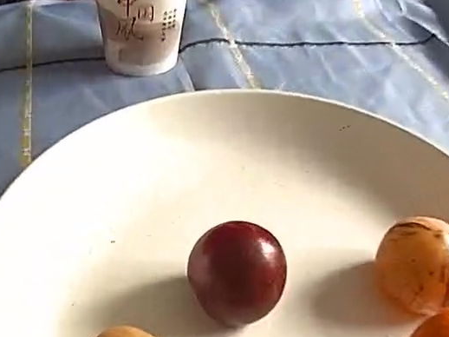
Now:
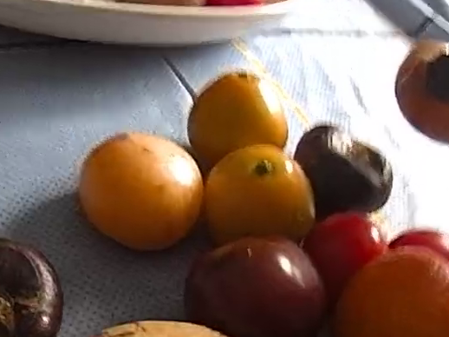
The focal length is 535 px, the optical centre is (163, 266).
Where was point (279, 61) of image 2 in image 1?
out of view
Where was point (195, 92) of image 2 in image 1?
out of view
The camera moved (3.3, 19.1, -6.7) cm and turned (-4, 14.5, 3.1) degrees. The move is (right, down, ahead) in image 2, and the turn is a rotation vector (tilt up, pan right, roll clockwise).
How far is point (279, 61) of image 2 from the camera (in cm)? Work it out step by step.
Same point in image 1: out of view, so can't triangulate
Depth by eye: about 27.2 cm
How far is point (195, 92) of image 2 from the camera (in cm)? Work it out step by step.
Same point in image 1: out of view, so can't triangulate
Depth by eye: about 23.5 cm
